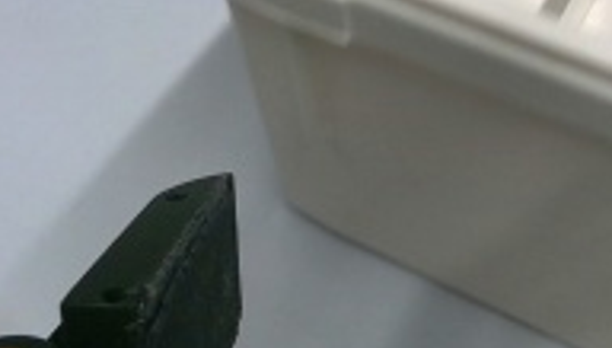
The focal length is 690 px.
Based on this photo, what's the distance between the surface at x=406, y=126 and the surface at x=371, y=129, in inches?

0.4

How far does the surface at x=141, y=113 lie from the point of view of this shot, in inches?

10.8

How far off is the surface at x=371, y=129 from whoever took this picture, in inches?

6.8

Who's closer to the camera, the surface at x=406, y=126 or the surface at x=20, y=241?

surface at x=406, y=126

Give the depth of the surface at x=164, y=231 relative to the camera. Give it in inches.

3.4

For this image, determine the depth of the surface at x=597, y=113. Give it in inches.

4.7

